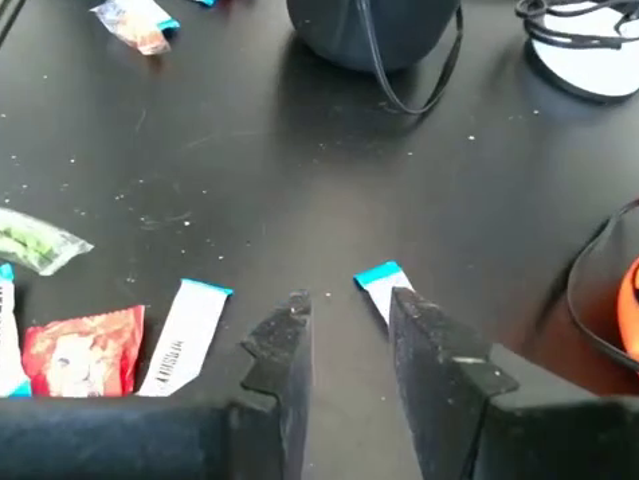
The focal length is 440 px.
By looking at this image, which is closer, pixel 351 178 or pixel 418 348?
pixel 418 348

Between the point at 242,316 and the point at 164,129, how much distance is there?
167mm

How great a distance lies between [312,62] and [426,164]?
147 millimetres

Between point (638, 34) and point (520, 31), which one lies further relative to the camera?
point (520, 31)

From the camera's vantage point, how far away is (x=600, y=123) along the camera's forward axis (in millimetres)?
429

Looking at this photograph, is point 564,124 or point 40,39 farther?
point 564,124

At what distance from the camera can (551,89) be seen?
1.455 feet

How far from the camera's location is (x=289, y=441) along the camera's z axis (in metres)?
0.070

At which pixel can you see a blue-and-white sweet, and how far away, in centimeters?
[380, 284], 29.8 centimeters

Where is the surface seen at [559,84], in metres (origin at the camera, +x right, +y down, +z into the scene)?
(0.244, -0.159, 0.448)

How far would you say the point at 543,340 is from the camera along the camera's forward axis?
0.303m

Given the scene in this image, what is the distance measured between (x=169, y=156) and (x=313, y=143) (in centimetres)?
11.4

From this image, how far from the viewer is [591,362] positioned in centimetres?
30.0

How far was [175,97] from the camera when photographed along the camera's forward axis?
359mm

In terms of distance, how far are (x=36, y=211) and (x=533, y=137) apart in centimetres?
41.1

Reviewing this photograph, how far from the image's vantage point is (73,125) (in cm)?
32.9

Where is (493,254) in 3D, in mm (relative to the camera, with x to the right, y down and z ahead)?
(131, 11, 331)

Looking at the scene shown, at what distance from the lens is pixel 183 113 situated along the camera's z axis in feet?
1.154
